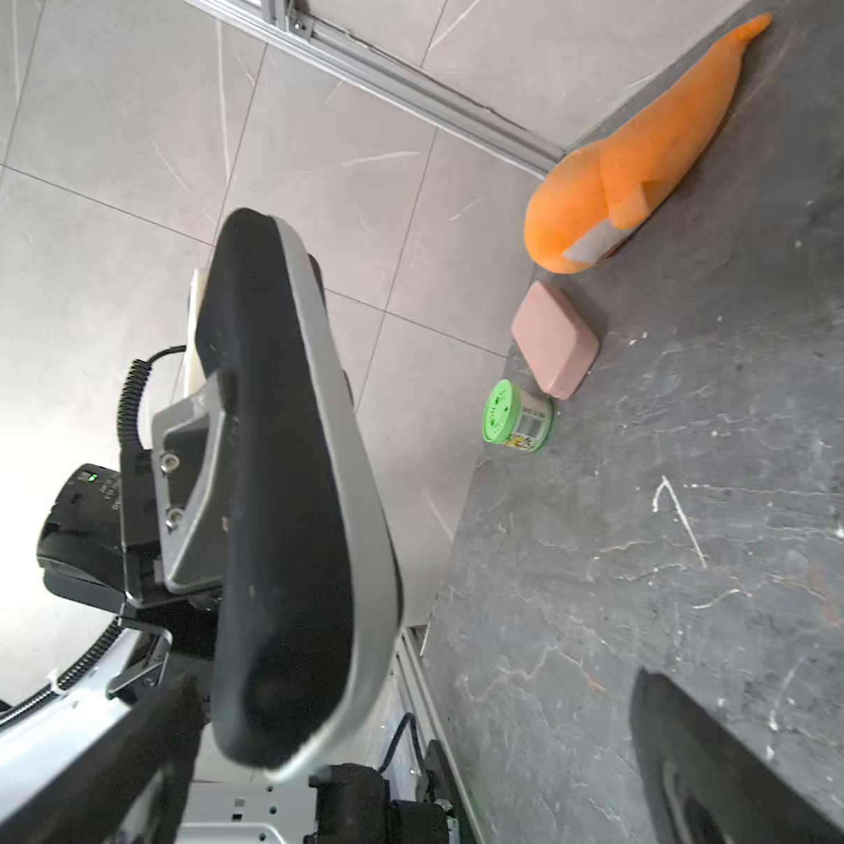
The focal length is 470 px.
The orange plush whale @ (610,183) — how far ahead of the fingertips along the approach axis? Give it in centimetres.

37.9 cm

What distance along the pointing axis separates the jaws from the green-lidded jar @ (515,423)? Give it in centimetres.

38.0 cm

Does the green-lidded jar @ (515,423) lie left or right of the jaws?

right

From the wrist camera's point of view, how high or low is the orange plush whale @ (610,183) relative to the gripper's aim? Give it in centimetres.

7.9 cm up

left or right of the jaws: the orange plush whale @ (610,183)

right

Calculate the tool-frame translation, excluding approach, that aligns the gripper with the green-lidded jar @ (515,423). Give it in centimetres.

9.3 cm right, 13.3 cm down

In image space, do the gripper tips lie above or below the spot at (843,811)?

above

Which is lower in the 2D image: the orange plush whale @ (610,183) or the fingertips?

the fingertips

